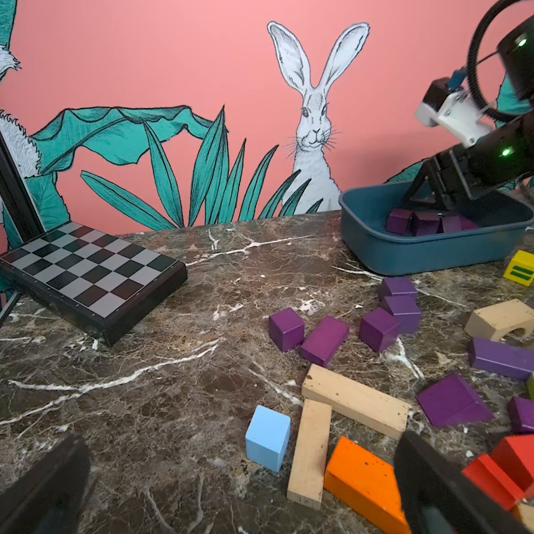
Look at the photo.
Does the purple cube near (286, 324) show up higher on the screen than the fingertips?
yes
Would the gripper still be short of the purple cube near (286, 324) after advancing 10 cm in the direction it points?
yes
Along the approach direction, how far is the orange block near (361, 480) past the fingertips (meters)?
0.070 m
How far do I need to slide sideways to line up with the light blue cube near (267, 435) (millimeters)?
right by 22 mm
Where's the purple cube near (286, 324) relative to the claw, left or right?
right
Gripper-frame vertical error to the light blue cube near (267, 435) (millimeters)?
down by 129 mm
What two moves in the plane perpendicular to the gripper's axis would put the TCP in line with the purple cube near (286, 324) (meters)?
right by 0.051 m, down by 0.113 m
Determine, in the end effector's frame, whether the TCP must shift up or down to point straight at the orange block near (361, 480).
down
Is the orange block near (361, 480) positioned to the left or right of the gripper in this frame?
right
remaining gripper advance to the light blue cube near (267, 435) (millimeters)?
101 mm
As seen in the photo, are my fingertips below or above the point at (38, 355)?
below
